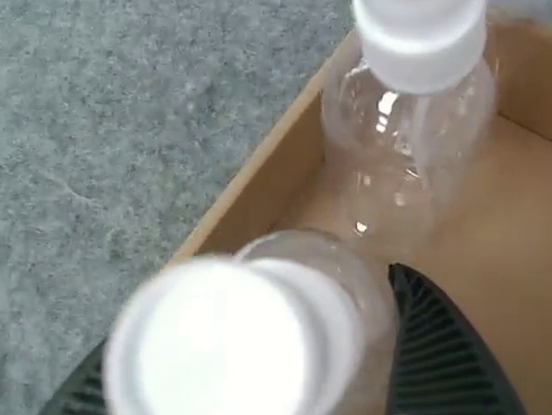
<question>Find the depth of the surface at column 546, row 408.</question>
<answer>20.6 cm</answer>
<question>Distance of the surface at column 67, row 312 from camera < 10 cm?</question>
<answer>Nope</answer>
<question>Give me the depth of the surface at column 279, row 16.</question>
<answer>26.8 cm</answer>
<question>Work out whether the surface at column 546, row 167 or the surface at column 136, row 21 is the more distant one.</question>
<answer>The surface at column 136, row 21</answer>
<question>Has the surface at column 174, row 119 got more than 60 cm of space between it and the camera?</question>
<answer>Nope</answer>
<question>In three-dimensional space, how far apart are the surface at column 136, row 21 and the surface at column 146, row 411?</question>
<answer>25.0 cm</answer>
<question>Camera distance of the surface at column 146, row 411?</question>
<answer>7.0 cm</answer>
